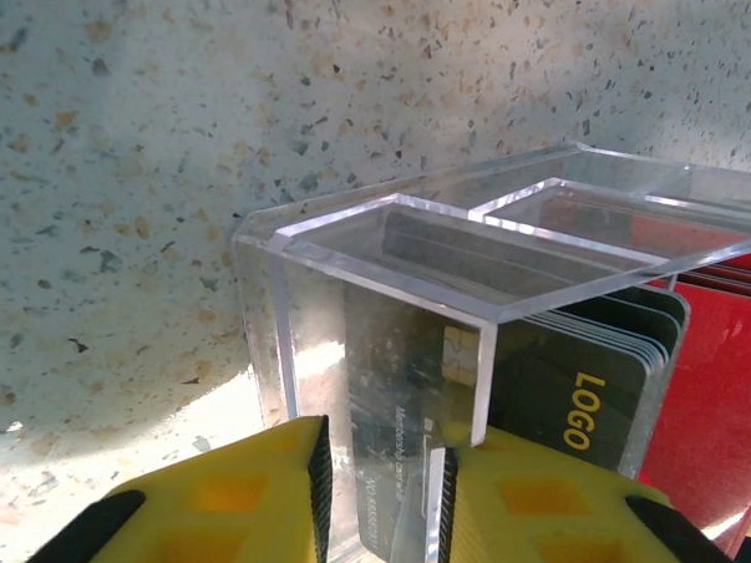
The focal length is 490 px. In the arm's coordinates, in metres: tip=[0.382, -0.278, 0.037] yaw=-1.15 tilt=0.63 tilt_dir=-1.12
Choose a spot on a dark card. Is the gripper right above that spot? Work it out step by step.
Dark card: pixel (401, 378)
Going straight down, the gripper lands at: (382, 441)
Error right in the image ≈ -0.001 m
Error up in the image ≈ 0.021 m
Image right, in the arm's axes = (cos(yaw), sin(yaw)) = (cos(-1.15), sin(-1.15)) = (0.408, -0.913)
Image up, in the arm's axes = (-sin(yaw), cos(yaw)) = (0.913, 0.408)
Move = error right · image right + error up · image up = -0.001 · (0.408, -0.913) + 0.021 · (0.913, 0.408) = (0.019, 0.009) m
Goal = tip + move = (0.382, -0.278) + (0.019, 0.009) = (0.401, -0.269) m
Length of the move = √(0.019² + 0.009²) = 0.021 m
Lined up (within 0.02 m)? 0.021 ≥ 0.02, so no
